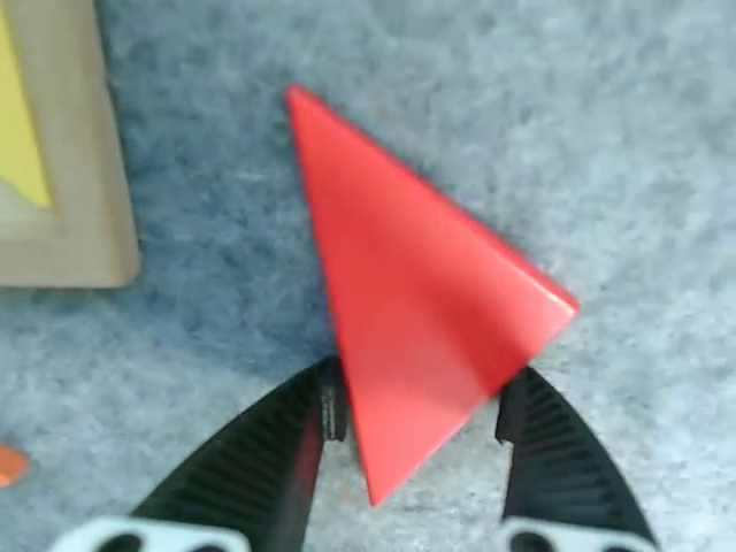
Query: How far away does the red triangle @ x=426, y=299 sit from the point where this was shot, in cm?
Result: About 10.0 centimetres
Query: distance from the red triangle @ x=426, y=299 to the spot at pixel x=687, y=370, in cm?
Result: About 6.5 centimetres
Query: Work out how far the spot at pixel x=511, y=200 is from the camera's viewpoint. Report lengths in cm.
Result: About 10.0 centimetres
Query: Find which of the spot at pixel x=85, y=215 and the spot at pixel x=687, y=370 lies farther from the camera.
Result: The spot at pixel x=687, y=370
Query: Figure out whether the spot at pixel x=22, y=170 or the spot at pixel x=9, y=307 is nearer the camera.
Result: The spot at pixel x=22, y=170
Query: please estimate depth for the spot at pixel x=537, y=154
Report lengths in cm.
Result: About 9.6 centimetres
